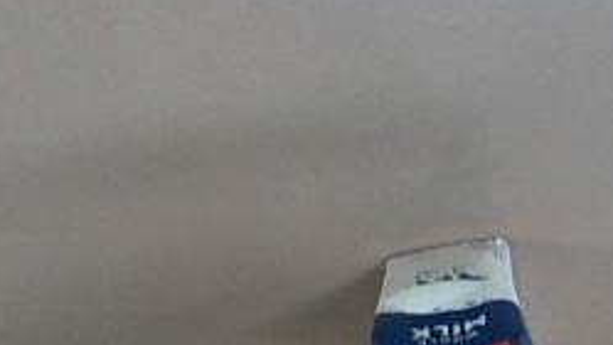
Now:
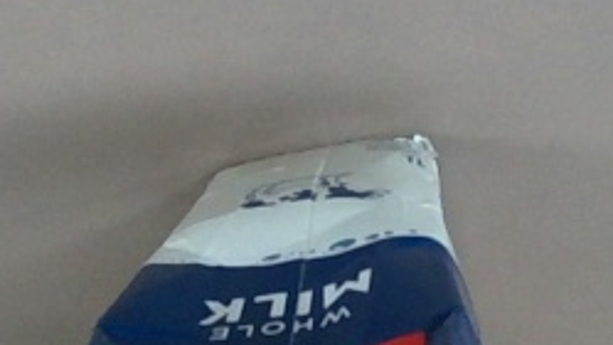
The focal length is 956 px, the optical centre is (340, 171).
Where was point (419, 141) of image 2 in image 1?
[500, 243]
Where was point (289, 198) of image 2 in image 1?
[439, 279]
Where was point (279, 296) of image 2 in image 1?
[444, 327]
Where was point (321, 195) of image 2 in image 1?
[455, 278]
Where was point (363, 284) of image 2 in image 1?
[482, 321]
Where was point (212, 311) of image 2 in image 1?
[416, 333]
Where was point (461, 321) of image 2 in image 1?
[524, 335]
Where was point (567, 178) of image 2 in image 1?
[582, 262]
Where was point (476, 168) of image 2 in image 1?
[531, 256]
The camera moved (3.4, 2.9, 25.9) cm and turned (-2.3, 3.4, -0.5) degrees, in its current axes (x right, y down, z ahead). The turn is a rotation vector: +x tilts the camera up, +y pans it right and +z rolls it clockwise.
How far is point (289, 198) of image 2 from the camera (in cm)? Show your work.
Same point in image 1: (439, 279)
Lens distortion: small
With the camera's turn undone = (439, 279) rotated by (2.3, -3.4, 0.5) degrees = (381, 241)
Shift in x = 381 − 289 = 92 px
Pixels from centre = 381 − 340 = 41 px
Depth = (focal length × move right − pixels from centre × move ahead) ÷ shift = (956 × 3.4 − 41 × 25.9) ÷ 92 = (3250.4 − 1061.9) ÷ 92 = 2188.5 ÷ 92 = 23.8 cm
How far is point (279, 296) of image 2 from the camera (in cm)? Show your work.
Same point in image 1: (444, 327)
Lens distortion: small
With the camera's turn undone = (444, 327) rotated by (2.3, -3.4, 0.5) degrees = (385, 288)
Shift in x = 385 − 279 = 106 px
Pixels from centre = 385 − 340 = 45 px
Depth = (focal length × move right − pixels from centre × move ahead) ÷ shift = (956 × 3.4 − 45 × 25.9) ÷ 106 = (3250.4 − 1165.5) ÷ 106 = 2084.9 ÷ 106 = 19.7 cm
